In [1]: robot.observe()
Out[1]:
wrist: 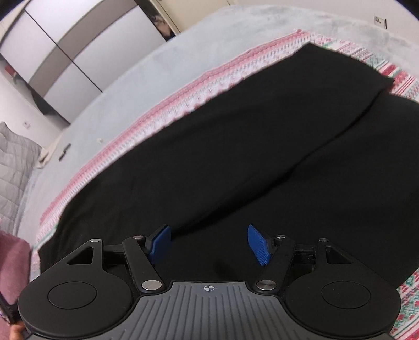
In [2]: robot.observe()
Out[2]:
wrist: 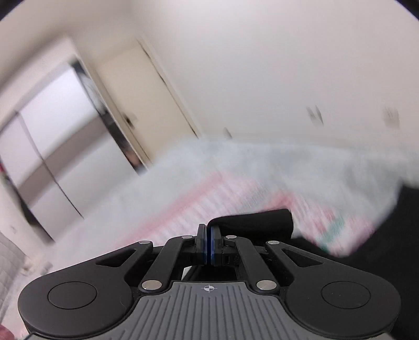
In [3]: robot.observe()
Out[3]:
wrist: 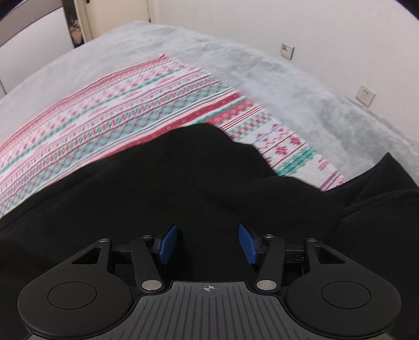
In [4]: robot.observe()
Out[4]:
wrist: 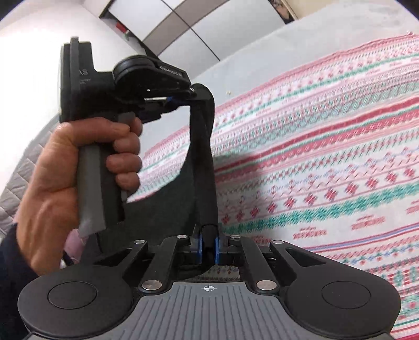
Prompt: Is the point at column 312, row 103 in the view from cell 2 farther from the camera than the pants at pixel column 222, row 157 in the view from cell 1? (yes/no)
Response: Yes.

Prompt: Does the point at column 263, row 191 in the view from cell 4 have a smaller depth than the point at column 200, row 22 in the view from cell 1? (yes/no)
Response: Yes.

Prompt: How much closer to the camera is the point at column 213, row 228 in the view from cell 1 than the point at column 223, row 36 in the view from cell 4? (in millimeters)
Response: 1389 millimetres.

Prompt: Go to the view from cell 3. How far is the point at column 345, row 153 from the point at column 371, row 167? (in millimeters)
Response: About 46 millimetres.

